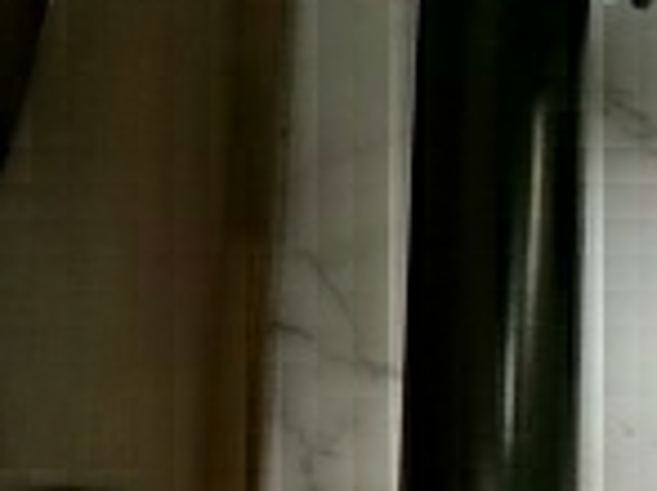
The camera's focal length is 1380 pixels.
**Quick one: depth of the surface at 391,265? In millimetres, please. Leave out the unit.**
238

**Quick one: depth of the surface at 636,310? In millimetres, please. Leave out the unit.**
236

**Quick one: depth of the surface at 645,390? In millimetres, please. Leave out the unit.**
233

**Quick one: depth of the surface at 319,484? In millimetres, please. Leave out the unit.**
232

